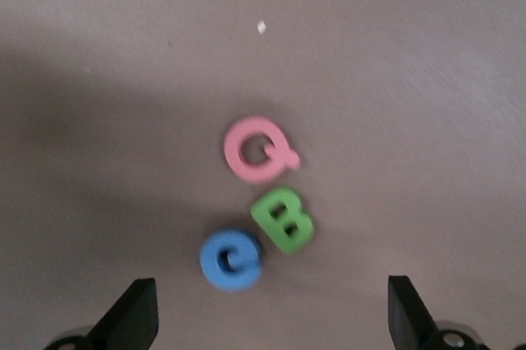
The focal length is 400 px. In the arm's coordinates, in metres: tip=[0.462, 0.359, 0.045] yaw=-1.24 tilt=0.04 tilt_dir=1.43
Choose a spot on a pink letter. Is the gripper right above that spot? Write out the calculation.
Pink letter: pixel (283, 158)
Where the gripper would land: (279, 247)
Gap right in the picture ≈ 0.003 m
Gap up in the picture ≈ 0.046 m
Picture right, in the arm's axes = (cos(yaw), sin(yaw)) = (cos(-1.24), sin(-1.24)) = (0.325, -0.946)
Picture up, in the arm's axes = (-sin(yaw), cos(yaw)) = (0.946, 0.325)
Move = gap right × picture right + gap up × picture up = 0.003 × (0.325, -0.946) + 0.046 × (0.946, 0.325) = (0.044, 0.012) m
Goal = tip + move = (0.462, 0.359) + (0.044, 0.012) = (0.506, 0.371) m
Distance to move = √(0.044² + 0.012²) = 0.046 m
Lined up (within 0.02 m)? 0.046 ≥ 0.02, so no
